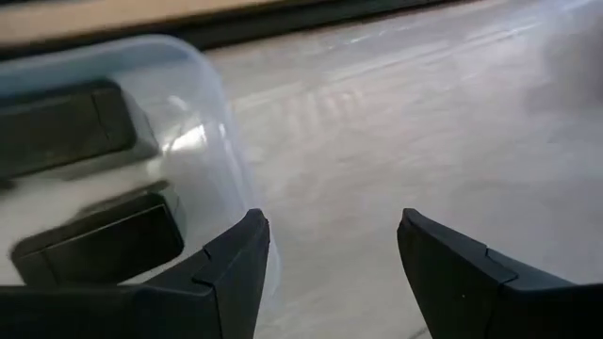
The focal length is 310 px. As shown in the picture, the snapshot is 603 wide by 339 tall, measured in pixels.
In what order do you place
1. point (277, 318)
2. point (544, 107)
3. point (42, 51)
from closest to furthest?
1. point (42, 51)
2. point (277, 318)
3. point (544, 107)

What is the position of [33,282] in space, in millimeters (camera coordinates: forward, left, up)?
(119, 106, -43)

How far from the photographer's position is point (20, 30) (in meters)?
0.18

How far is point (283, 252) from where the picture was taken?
0.24 m

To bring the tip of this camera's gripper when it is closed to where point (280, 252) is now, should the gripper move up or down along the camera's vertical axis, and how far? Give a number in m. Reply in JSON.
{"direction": "down", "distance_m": 0.045}

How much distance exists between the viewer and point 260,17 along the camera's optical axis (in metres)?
0.22

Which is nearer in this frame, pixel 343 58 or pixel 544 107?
pixel 343 58

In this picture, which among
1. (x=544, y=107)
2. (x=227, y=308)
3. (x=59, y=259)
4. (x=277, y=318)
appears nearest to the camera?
(x=227, y=308)

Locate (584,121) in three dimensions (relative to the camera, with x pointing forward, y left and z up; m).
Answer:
(0.376, -0.350, 0.065)

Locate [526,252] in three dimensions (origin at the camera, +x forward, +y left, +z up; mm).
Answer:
(345, -254, -91)

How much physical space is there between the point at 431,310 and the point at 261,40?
0.711 feet

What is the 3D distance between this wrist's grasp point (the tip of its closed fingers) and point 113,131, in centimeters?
9.8

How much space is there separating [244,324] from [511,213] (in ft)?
1.17

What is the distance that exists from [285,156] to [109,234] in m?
0.14

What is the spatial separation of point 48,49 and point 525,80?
17.05 inches

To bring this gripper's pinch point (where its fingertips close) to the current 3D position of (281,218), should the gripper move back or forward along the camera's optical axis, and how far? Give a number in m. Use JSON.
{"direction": "forward", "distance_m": 0.135}

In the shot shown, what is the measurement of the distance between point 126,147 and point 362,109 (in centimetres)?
19.2

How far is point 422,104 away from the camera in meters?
0.29

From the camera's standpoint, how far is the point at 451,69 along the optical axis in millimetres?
301

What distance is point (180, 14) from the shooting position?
0.660 ft

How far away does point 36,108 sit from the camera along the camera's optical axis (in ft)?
0.38

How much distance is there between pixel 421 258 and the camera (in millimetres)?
87

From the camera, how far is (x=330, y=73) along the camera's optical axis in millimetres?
255

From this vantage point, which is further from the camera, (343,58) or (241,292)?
(343,58)

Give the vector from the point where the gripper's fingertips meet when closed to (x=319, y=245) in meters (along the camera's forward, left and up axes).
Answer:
(0.147, -0.003, -0.042)

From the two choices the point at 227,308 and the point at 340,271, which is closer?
the point at 227,308

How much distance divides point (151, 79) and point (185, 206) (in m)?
0.09
